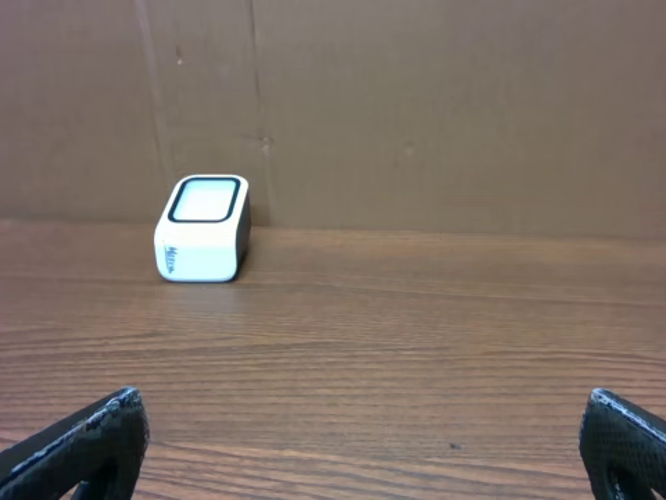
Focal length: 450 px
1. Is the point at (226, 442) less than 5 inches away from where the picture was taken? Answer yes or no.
no
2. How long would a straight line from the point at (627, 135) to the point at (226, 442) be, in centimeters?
57 centimeters
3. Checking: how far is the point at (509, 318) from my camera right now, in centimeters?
44 centimeters
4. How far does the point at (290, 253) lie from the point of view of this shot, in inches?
23 inches
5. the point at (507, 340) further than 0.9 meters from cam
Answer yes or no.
no
